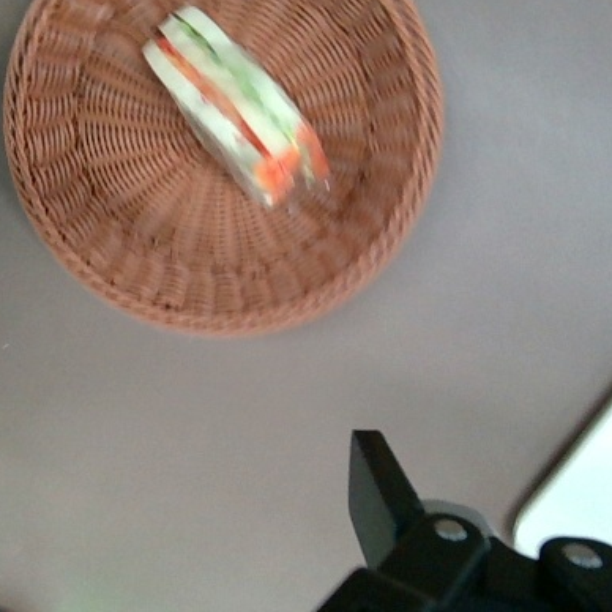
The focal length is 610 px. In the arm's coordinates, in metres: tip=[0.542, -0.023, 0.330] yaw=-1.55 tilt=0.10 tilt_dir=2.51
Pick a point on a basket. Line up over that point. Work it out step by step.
Basket: at (123, 193)
Spot straight below the gripper: (227, 208)
Gap right in the image ≈ -0.079 m
Gap up in the image ≈ 0.014 m
Image right, in the arm's axes = (cos(yaw), sin(yaw)) = (cos(-1.55), sin(-1.55)) = (0.021, -1.000)
Image up, in the arm's axes = (-sin(yaw), cos(yaw)) = (1.000, 0.021)
Move = gap right × image right + gap up × image up = -0.079 × (0.021, -1.000) + 0.014 × (1.000, 0.021) = (0.012, 0.079) m
Target = tip + move = (0.542, -0.023) + (0.012, 0.079) = (0.554, 0.056) m
Length of the move = √(0.012² + 0.079²) = 0.080 m
Lined up to begin with (within 0.02 m)? 0.080 ≥ 0.02, so no
